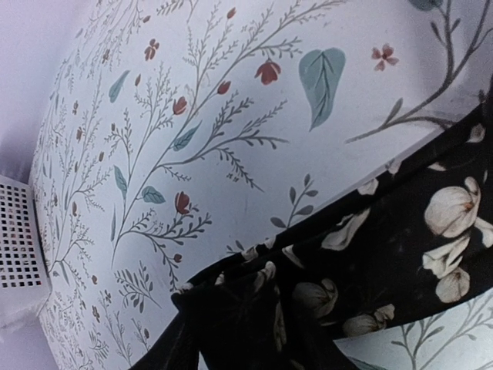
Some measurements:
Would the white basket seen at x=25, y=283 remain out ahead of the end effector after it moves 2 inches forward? yes
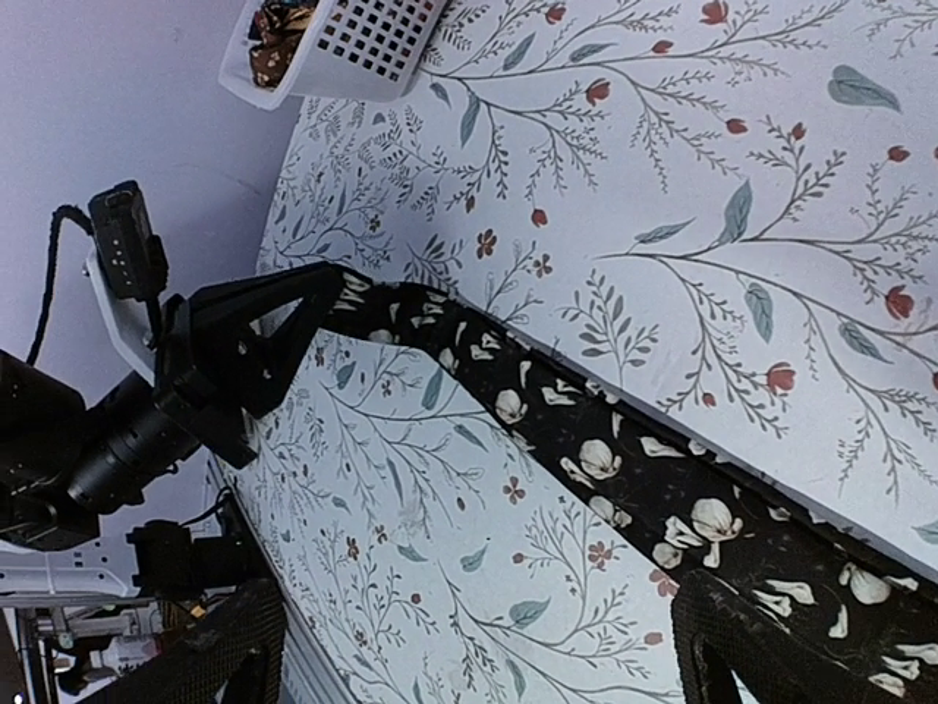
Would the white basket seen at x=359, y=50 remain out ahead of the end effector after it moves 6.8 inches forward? yes
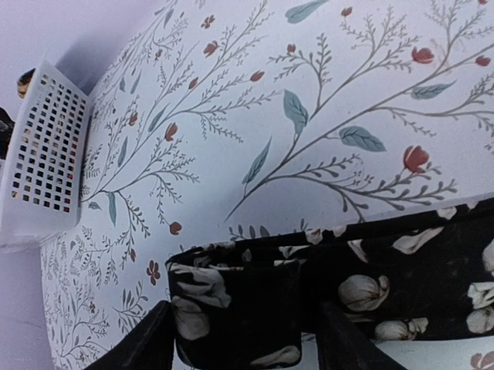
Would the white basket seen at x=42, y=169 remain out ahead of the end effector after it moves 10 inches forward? no
